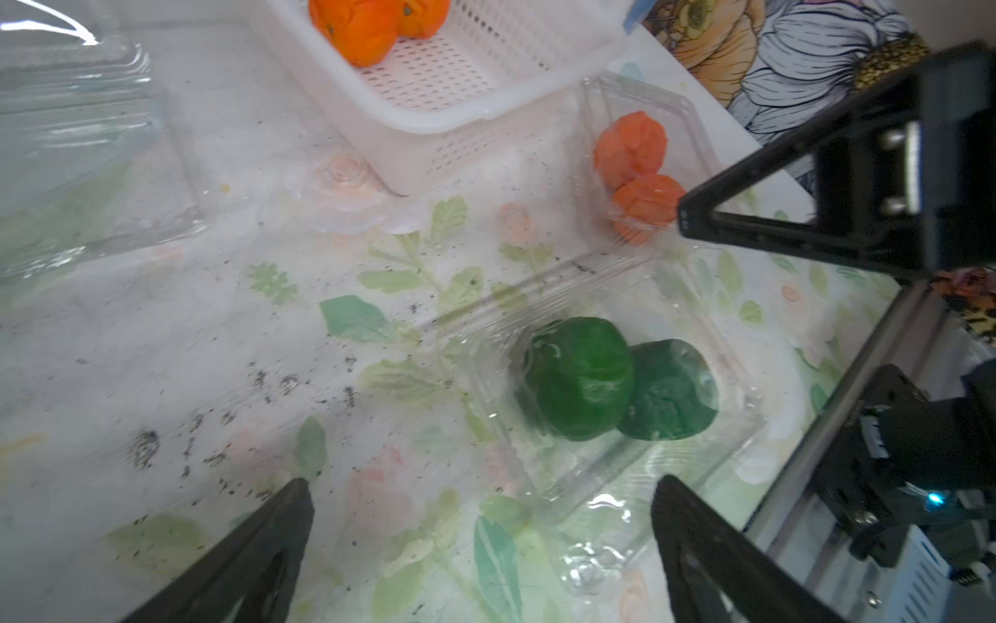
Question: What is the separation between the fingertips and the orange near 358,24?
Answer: 360 millimetres

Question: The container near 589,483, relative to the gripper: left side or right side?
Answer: Right

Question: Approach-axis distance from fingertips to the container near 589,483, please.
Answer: 93 millimetres

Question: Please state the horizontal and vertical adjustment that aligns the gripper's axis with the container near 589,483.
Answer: Right 68 millimetres, then down 117 millimetres

